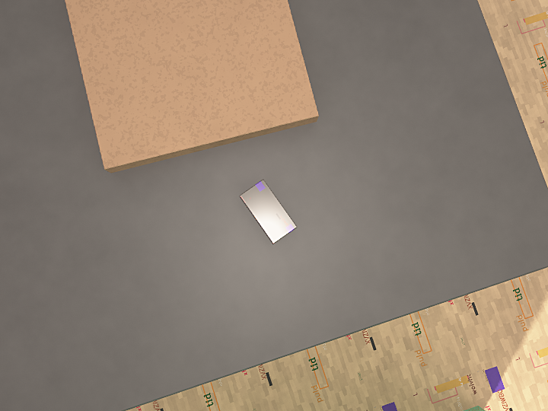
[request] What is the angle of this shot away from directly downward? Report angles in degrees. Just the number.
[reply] 5
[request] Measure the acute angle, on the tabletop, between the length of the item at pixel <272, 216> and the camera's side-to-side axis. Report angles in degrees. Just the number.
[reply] 55
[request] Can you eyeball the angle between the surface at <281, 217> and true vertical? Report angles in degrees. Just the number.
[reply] 90
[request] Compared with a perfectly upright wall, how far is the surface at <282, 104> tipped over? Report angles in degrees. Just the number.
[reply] 90
